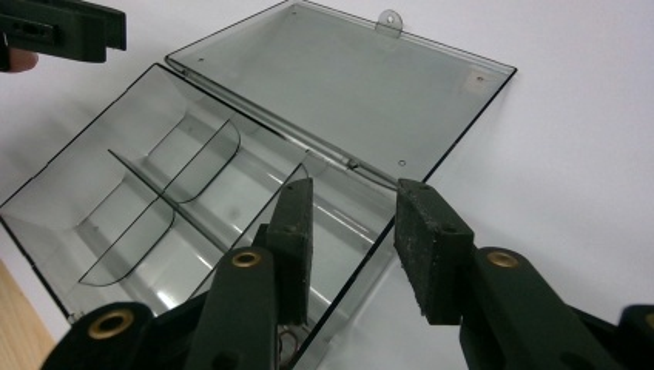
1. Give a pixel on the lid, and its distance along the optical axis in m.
[347, 93], 0.224 m
